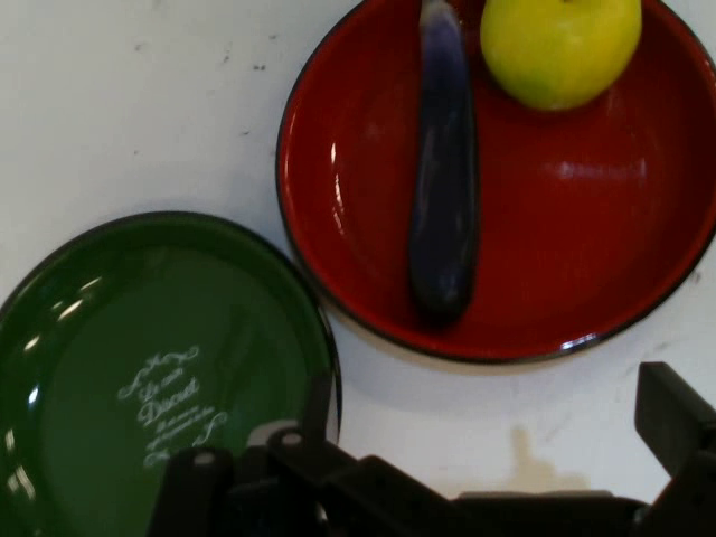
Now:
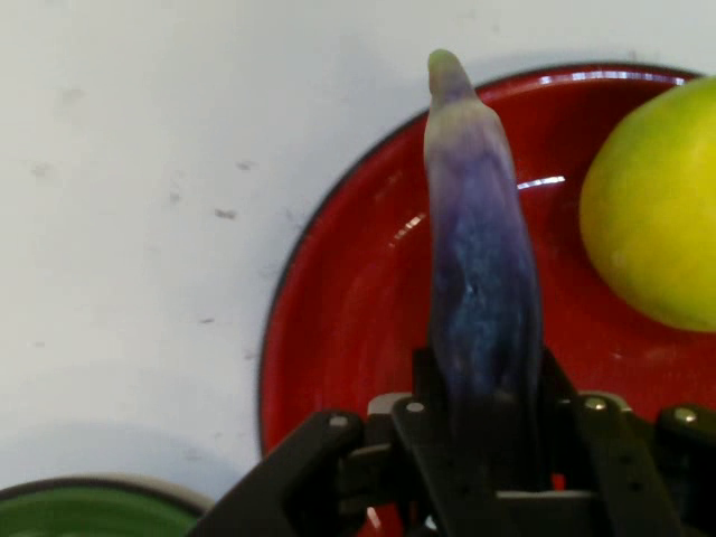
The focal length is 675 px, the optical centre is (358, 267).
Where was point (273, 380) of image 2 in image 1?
[286, 150]
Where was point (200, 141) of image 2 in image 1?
[243, 23]
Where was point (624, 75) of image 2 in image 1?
out of view
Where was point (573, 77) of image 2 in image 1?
out of view
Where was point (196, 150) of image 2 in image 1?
[240, 28]
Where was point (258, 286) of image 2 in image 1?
[280, 111]
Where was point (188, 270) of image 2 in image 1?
[234, 103]
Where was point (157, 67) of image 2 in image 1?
out of view
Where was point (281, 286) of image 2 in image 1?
[292, 95]
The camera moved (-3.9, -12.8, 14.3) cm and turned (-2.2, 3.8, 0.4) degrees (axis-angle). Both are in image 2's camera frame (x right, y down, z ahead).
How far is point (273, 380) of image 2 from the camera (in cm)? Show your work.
Match in image 1: (286, 150)
Lens distortion: small
With the camera's turn undone = (286, 150) rotated by (2.2, -3.8, -0.4) degrees = (239, 123)
Parallax in y = 123 - 380 = -257 px
Pixels from centre = 123 - 267 = -144 px
Depth = (focal length * move down - pixels from centre * move ahead) / parallax = (675 * (-12.8) - (-144) * 14.3) / (-257) = (-8640 - (-2059.2)) / (-257) = -6580.8 / (-257) = 25.6 cm
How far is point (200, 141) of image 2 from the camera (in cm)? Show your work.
Match in image 1: (243, 23)
Lens distortion: small
With the camera's turn undone = (243, 23) rotated by (2.2, -3.8, -0.4) degrees = (192, -9)
Parallax in y = -9 - 141 = -150 px
Pixels from centre = -9 - 267 = -276 px
Depth = (focal length * move down - pixels from centre * move ahead) / parallax = (675 * (-12.8) - (-276) * 14.3) / (-150) = (-8640 - (-3946.8)) / (-150) = -4693.2 / (-150) = 31.3 cm
